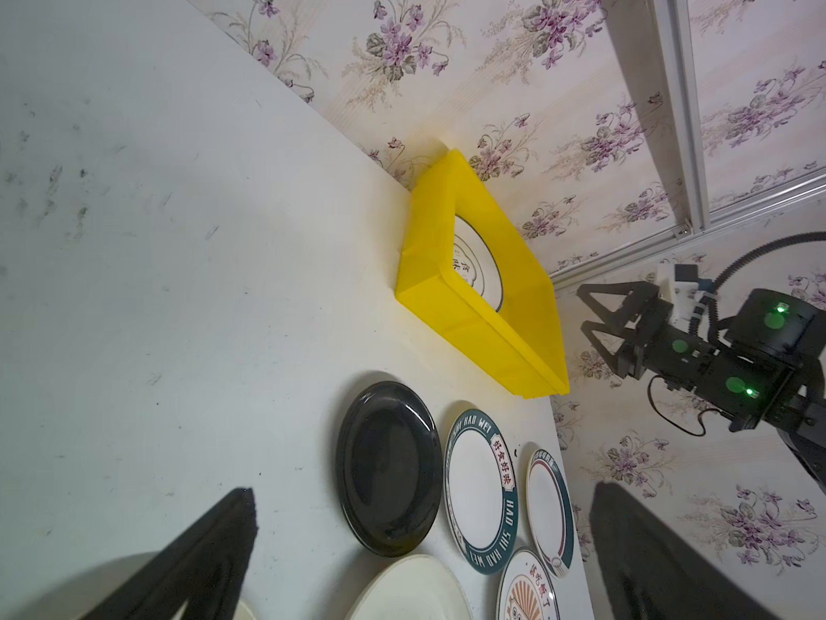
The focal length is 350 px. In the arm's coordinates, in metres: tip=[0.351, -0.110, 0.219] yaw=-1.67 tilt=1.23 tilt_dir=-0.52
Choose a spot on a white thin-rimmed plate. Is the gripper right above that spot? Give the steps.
White thin-rimmed plate: at (414, 590)
Where the gripper would land: (158, 532)
Gap right in the image ≈ 0.224 m
Gap up in the image ≈ -0.041 m
Image right, in the arm's axes = (cos(yaw), sin(yaw)) = (cos(-1.67), sin(-1.67)) = (-0.099, -0.995)
Image up, in the arm's axes = (-sin(yaw), cos(yaw)) = (0.995, -0.099)
Move = gap right × image right + gap up × image up = 0.224 × (-0.099, -0.995) + (-0.041) × (0.995, -0.099) = (-0.063, -0.219) m
Goal = tip + move = (0.351, -0.110) + (-0.063, -0.219) = (0.288, -0.329) m
Length of the move = √((-0.063)² + (-0.219)²) = 0.228 m
Lined up (within 0.02 m)? 0.228 ≥ 0.02, so no
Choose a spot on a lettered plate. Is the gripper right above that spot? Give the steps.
Lettered plate: at (480, 476)
Where the gripper would land: (158, 532)
Gap right in the image ≈ 0.361 m
Gap up in the image ≈ 0.065 m
Image right, in the arm's axes = (cos(yaw), sin(yaw)) = (cos(-1.67), sin(-1.67)) = (-0.099, -0.995)
Image up, in the arm's axes = (-sin(yaw), cos(yaw)) = (0.995, -0.099)
Move = gap right × image right + gap up × image up = 0.361 × (-0.099, -0.995) + 0.065 × (0.995, -0.099) = (0.029, -0.366) m
Goal = tip + move = (0.351, -0.110) + (0.029, -0.366) = (0.380, -0.476) m
Length of the move = √(0.029² + (-0.366)²) = 0.367 m
Lined up (within 0.02 m)? 0.367 ≥ 0.02, so no
